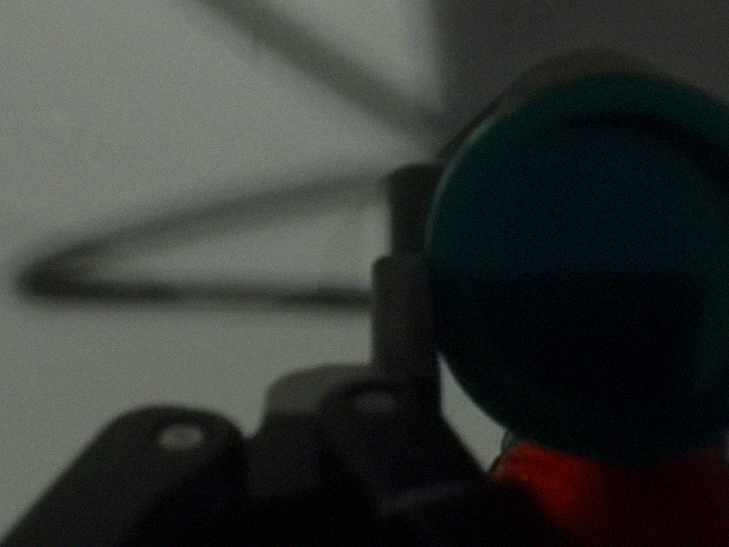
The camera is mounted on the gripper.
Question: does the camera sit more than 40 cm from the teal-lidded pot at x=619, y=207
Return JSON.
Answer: {"answer": false}

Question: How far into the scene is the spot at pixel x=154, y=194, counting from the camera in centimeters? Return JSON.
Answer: {"answer_cm": 22.5}

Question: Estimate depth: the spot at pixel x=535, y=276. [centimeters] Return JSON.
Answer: {"answer_cm": 16.3}

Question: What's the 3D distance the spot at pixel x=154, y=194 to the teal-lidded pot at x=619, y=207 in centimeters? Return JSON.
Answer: {"answer_cm": 9.5}

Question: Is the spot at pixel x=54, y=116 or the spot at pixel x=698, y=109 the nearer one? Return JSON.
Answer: {"answer": "spot at pixel x=698, y=109"}

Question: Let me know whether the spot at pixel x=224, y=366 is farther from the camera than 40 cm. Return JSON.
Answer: {"answer": false}

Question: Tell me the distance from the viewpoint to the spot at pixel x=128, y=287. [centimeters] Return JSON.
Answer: {"answer_cm": 23.3}

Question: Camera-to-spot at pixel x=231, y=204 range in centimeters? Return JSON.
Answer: {"answer_cm": 22.4}

